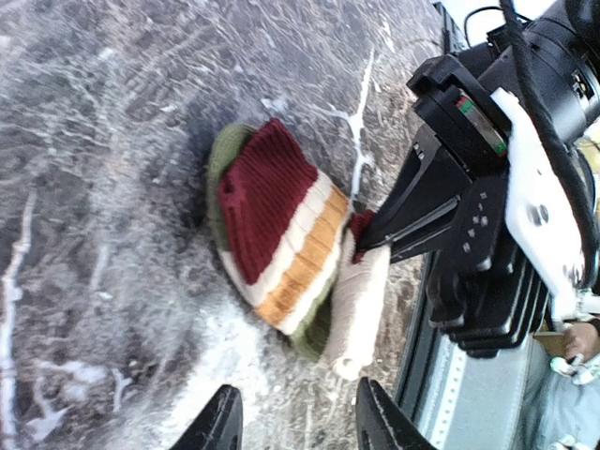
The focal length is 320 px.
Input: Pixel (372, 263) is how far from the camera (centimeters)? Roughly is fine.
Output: 16
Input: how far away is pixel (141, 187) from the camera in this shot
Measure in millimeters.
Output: 121
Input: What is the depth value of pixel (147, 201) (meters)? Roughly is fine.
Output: 0.12
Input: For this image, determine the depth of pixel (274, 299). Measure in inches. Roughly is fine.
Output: 5
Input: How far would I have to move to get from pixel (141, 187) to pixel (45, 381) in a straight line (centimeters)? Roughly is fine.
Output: 9
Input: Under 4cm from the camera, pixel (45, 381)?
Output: no
